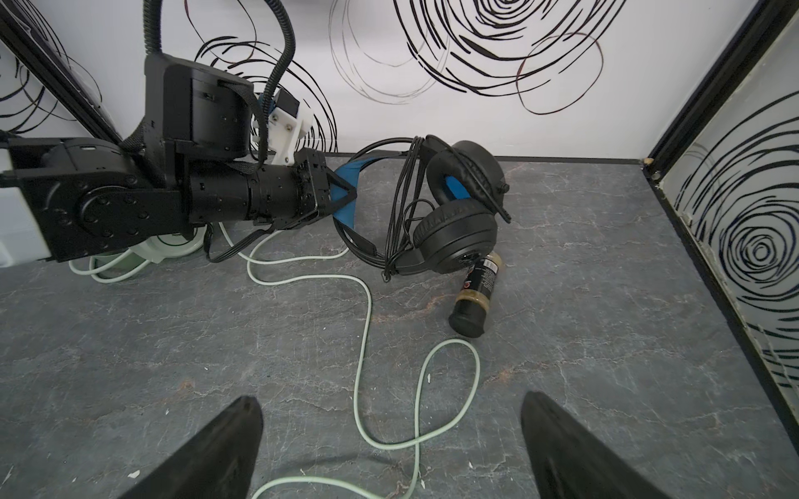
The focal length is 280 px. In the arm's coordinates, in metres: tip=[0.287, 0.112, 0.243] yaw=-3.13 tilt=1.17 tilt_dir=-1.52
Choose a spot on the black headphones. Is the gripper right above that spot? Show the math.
Black headphones: at (458, 207)
Going straight down, the gripper lands at: (411, 466)
Offset right in the image: about 0.064 m
Offset up in the image: about 0.189 m
Image right, in the arm's axes = (cos(yaw), sin(yaw)) = (cos(-3.13), sin(-3.13)) = (-1.000, -0.012)
Image up, in the arm's axes = (-sin(yaw), cos(yaw)) = (0.012, -1.000)
Move = offset right * image right + offset up * image up = 0.064 * (-1.000, -0.012) + 0.189 * (0.012, -1.000) = (-0.062, -0.190) m
Goal = tip + move = (0.287, 0.112) + (-0.062, -0.190) = (0.225, -0.078) m
Distance to move = sqrt((-0.062)^2 + (-0.190)^2) = 0.200 m
Lined up (within 0.02 m)? 0.200 >= 0.02, so no
